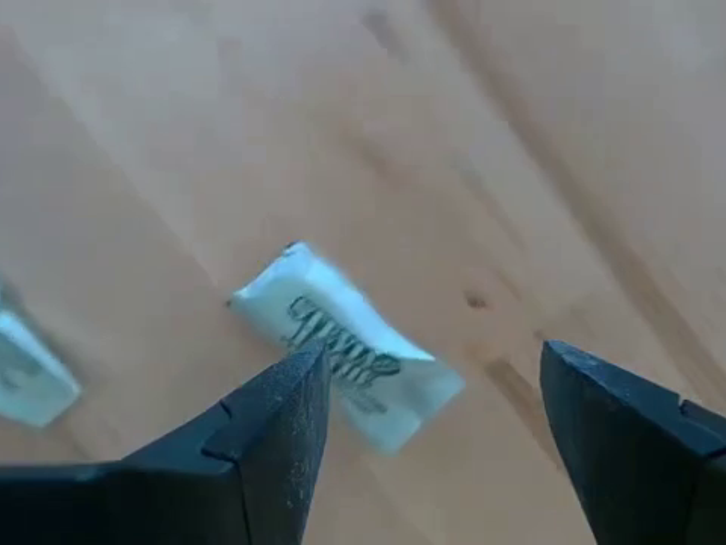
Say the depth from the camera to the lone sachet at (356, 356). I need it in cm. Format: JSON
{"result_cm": 13.0}
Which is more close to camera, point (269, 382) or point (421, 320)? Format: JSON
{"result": "point (269, 382)"}
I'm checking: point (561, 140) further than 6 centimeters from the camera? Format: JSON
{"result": true}
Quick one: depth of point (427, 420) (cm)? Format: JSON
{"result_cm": 13.8}
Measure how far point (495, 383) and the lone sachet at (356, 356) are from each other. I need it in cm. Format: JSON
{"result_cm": 4.0}
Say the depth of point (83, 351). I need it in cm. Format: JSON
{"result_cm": 14.2}
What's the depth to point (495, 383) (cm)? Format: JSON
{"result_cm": 13.5}
